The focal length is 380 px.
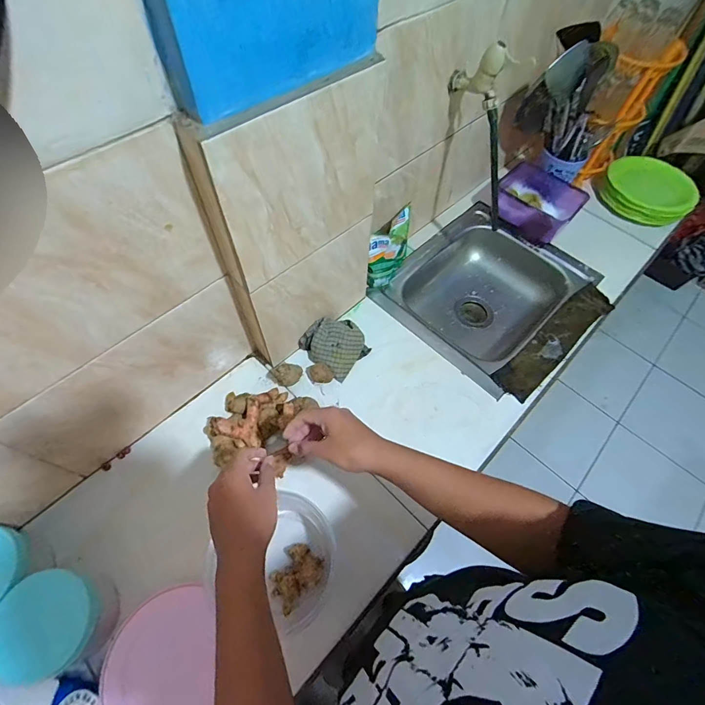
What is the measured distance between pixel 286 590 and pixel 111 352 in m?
0.454

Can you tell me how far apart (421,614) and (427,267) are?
2.848ft

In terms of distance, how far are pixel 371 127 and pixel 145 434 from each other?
2.217 ft

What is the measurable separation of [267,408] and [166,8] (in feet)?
1.917

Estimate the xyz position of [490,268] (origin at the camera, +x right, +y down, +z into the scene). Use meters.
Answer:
(0.396, -0.242, 1.099)

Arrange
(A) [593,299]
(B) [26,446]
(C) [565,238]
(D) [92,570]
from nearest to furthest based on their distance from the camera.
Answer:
(B) [26,446] → (D) [92,570] → (A) [593,299] → (C) [565,238]

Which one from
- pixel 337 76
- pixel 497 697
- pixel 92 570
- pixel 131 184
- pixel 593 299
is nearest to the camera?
pixel 497 697

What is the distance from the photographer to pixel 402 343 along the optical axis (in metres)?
0.870

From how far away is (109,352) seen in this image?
0.555 meters

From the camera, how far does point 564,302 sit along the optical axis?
2.978 feet

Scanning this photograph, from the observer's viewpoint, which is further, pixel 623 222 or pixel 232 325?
pixel 623 222

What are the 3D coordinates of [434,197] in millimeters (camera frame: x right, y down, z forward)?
(211, -401, 989)

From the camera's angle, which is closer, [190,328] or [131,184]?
[131,184]

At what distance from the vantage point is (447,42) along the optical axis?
0.649m

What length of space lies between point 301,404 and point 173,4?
1.926 feet

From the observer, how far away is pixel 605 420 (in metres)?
1.745

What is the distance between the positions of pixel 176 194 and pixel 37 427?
0.393 m

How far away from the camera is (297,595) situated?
600mm

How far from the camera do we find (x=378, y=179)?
0.703m

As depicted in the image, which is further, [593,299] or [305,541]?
[593,299]

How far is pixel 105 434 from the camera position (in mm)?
665

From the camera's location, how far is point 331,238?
66.6 centimetres

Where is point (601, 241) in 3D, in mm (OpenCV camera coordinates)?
(770, -342, 1184)
